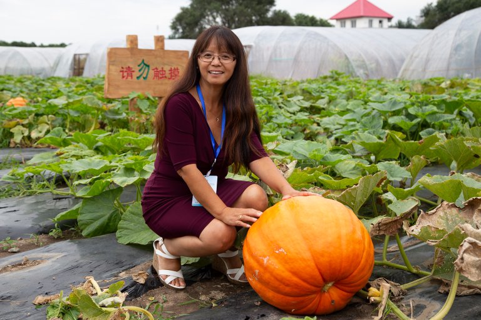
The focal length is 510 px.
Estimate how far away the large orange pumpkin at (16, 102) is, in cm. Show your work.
Edges: (6, 103), (27, 101)
True span ≈ 27.9 cm
Apparent span = √((27 - 6)² + (103 - 101)²) = 21 px
Distance = focal length × true span / apparent span = 510 × 27.9 / 21 = 677.6 cm
